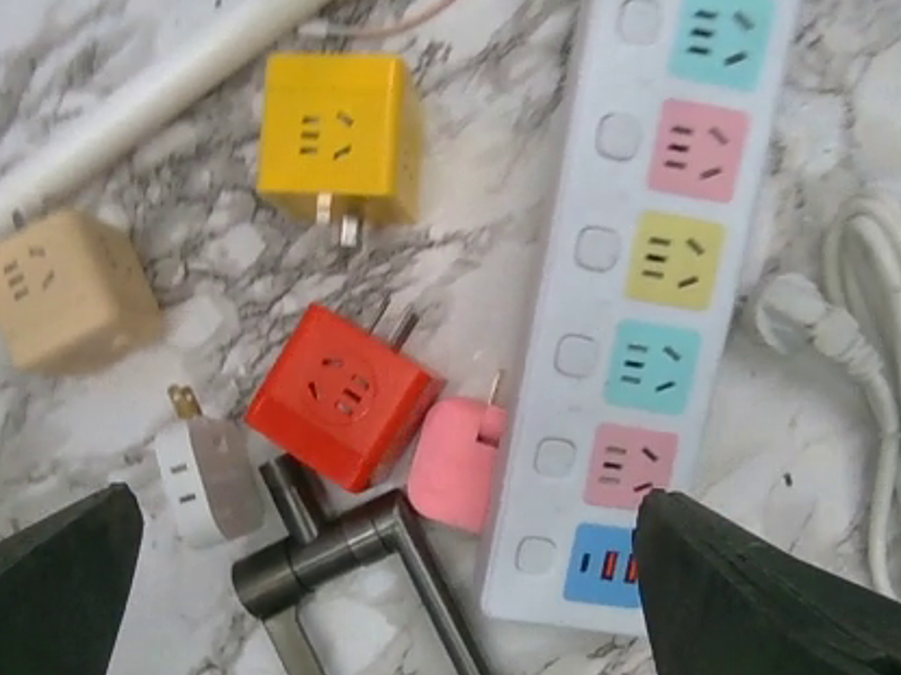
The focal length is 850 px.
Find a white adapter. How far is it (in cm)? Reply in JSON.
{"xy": [200, 452], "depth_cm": 36.0}
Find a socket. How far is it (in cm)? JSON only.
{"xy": [654, 354], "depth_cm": 33.5}
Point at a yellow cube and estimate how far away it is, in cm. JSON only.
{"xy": [341, 116], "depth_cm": 34.8}
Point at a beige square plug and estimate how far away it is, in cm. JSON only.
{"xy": [66, 289], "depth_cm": 37.0}
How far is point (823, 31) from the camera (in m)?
0.375
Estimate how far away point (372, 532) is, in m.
0.378
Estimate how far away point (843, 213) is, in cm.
34.4
